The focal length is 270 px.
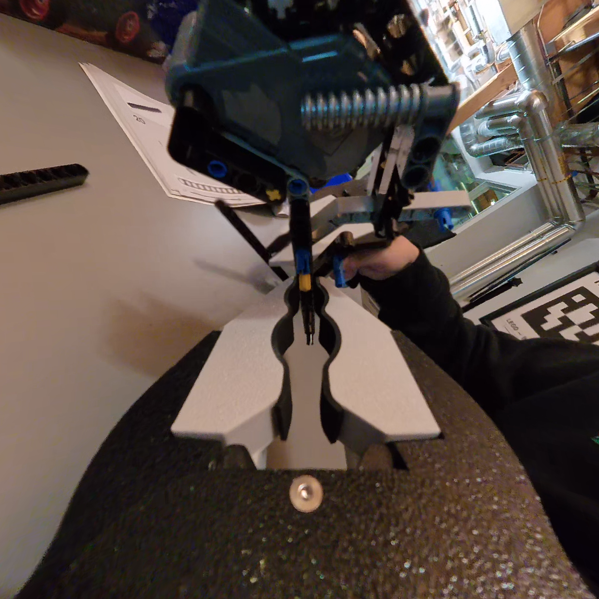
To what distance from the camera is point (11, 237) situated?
11.6cm

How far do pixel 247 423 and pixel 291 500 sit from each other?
0.021m

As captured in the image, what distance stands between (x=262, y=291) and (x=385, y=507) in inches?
8.39

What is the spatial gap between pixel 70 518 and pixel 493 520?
7.8 centimetres

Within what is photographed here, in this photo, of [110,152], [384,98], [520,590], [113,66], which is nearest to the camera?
[520,590]

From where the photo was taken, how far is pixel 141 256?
0.537ft

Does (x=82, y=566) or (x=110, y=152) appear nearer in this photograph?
(x=82, y=566)

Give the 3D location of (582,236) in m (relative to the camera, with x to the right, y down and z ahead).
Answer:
(3.281, -0.721, 3.063)

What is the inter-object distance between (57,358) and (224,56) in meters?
0.115

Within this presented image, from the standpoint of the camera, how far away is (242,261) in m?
0.250

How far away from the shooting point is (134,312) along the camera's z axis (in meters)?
0.140

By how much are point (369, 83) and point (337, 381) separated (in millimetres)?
79

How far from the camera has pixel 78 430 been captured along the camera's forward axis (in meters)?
0.097

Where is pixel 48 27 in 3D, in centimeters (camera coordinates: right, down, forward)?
(-18.8, -20.3, 21.6)

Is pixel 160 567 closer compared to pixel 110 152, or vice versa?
pixel 160 567

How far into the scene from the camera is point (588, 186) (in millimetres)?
3125

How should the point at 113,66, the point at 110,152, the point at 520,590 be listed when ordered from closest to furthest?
the point at 520,590
the point at 110,152
the point at 113,66

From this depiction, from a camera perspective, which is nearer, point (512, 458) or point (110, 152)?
point (512, 458)

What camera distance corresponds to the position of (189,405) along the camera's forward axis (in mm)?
70

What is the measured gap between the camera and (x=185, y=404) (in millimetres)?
70

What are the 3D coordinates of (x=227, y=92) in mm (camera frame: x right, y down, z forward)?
(-18, -52, 71)

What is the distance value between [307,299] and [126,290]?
0.095 metres

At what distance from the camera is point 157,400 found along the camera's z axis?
0.235 ft
